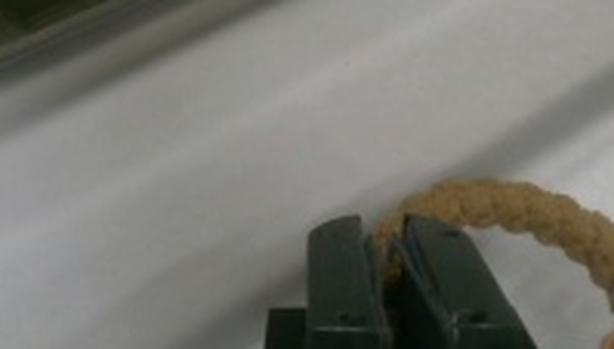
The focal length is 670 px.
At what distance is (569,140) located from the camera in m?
0.15

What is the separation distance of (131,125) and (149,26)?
29 mm

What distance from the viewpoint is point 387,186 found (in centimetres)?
14.3

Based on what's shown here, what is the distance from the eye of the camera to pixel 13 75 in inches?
6.09

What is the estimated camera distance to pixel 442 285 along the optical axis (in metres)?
0.09

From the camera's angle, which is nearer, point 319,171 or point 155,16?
point 319,171

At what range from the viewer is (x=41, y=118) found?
0.488ft

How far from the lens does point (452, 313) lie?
0.08 m

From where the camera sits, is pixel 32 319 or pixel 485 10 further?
pixel 485 10

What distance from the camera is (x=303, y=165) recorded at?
14.5 cm

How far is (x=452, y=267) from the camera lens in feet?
0.29

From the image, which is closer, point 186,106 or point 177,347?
point 177,347

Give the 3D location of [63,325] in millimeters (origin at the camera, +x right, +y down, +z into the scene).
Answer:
(-46, 28, 124)

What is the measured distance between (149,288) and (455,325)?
7.1cm

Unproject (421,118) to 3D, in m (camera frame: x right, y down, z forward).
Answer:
(0.026, -0.012, 0.154)

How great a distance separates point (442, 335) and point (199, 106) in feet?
0.30

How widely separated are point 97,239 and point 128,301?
0.01 m
